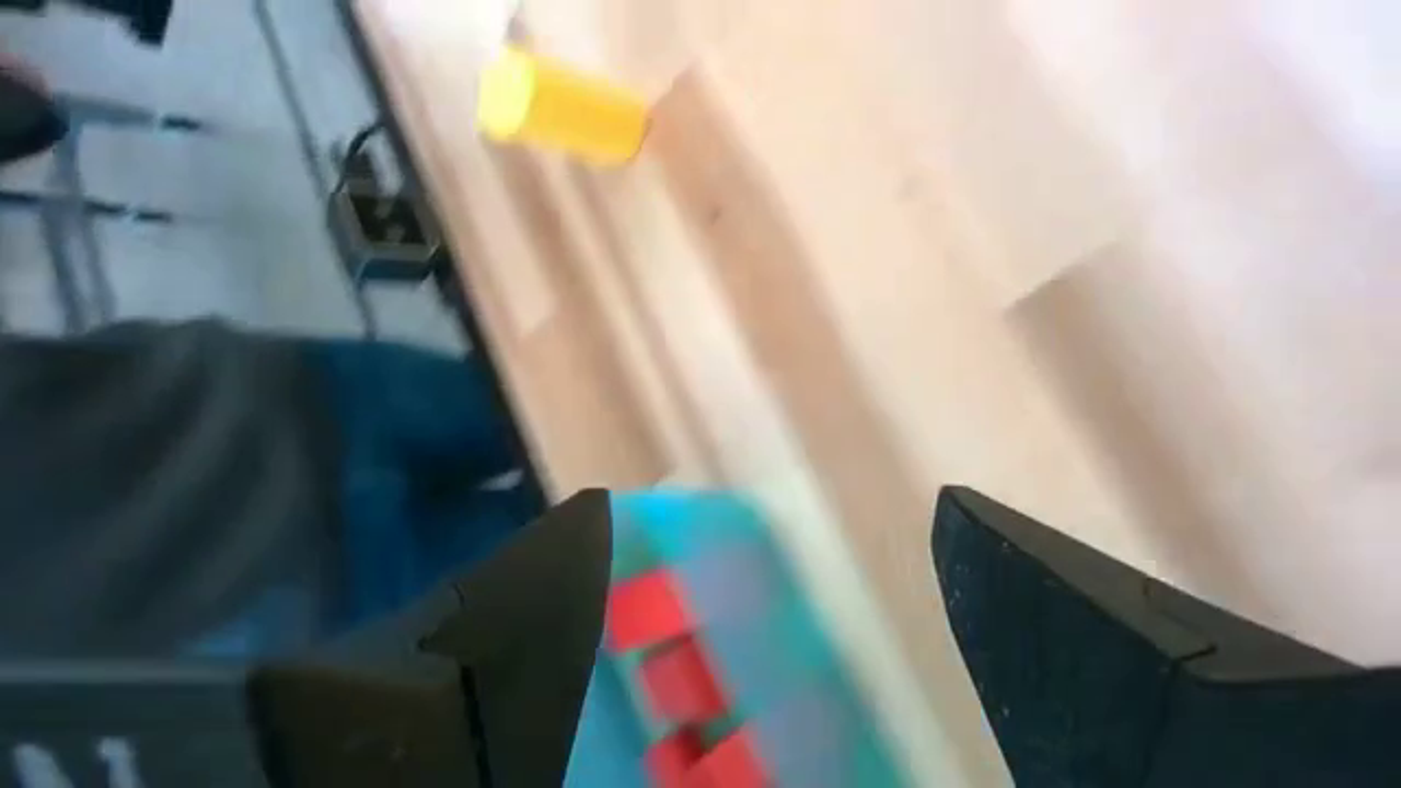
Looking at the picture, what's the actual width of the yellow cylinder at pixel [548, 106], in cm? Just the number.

2.9

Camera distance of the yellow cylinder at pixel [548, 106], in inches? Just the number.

10.4

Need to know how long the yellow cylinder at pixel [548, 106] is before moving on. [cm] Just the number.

6.8

